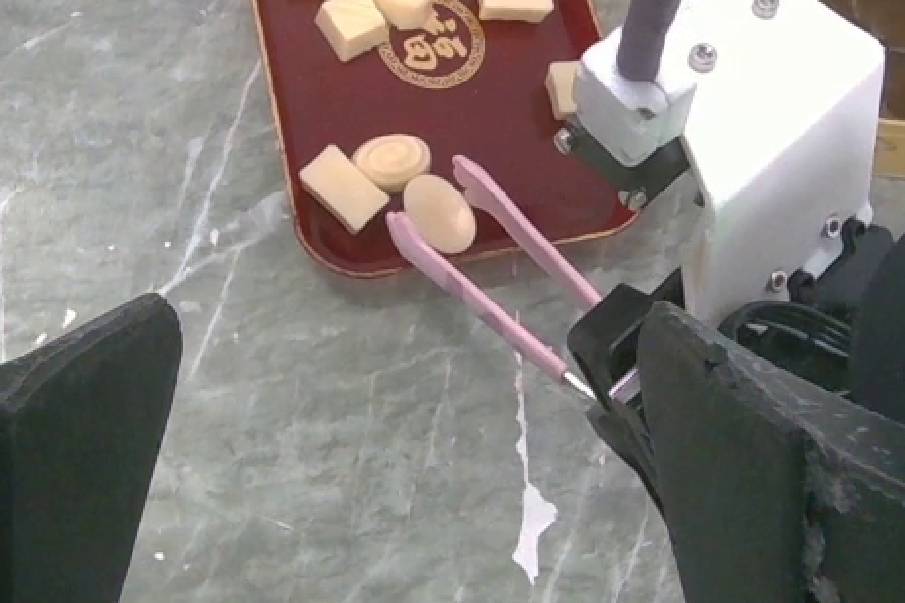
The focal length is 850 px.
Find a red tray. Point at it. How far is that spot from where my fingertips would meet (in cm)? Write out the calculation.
Where the fingertips would meet: pixel (404, 313), depth ≈ 14.9 cm
Red tray: pixel (479, 114), depth ≈ 41.5 cm
Ahead = object depth - fingertip depth = 41.5 - 14.9 = 26.6 cm
Right of the fingertips ≈ 2.6 cm
Down from the fingertips ≈ -6.6 cm
Straight-line distance = √(ahead² + right² + down²) = √(26.6² + 2.6² + (-6.6)²) = 27.5 cm
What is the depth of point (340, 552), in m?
0.339
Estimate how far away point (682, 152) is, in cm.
16.2
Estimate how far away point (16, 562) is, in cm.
9.2
